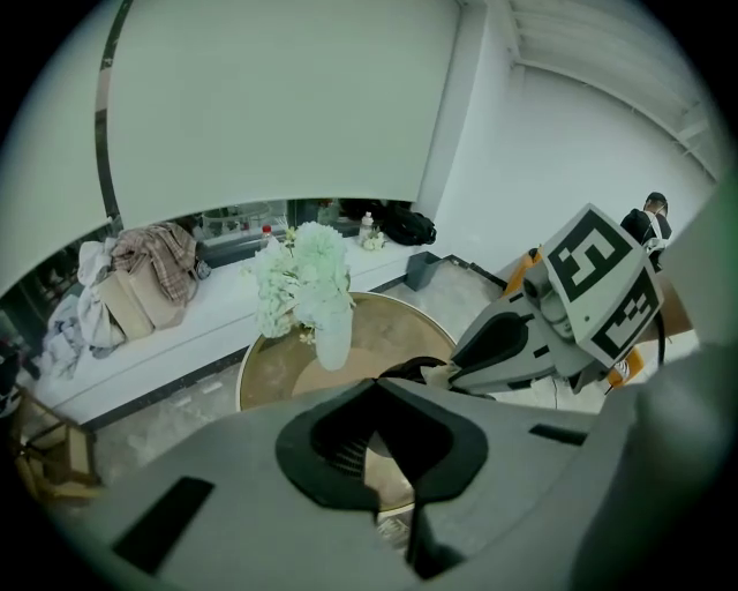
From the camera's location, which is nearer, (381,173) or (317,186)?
(317,186)

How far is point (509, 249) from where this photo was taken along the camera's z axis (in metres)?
1.784

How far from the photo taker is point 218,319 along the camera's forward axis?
537 millimetres

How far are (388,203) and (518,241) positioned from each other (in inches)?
66.50

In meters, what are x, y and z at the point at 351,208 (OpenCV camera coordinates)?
(-0.170, -0.770, 1.449)

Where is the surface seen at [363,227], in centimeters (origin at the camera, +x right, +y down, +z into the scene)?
(-4.1, -42.7, 106.6)

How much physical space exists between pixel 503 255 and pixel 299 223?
2.286m

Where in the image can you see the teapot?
(401, 371)

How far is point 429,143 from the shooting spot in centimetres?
103.2

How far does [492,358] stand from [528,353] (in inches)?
1.32

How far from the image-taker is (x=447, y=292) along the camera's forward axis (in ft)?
5.262

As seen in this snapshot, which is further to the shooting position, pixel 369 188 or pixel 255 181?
pixel 369 188

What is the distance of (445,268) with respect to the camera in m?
1.988

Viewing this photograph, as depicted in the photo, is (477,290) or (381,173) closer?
(381,173)

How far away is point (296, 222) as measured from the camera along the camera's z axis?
87.3 cm

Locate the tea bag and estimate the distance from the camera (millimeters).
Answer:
[434, 373], 175 millimeters

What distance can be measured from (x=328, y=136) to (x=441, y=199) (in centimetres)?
96.9

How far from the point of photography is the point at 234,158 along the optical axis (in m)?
0.442

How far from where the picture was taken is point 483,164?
141.9cm
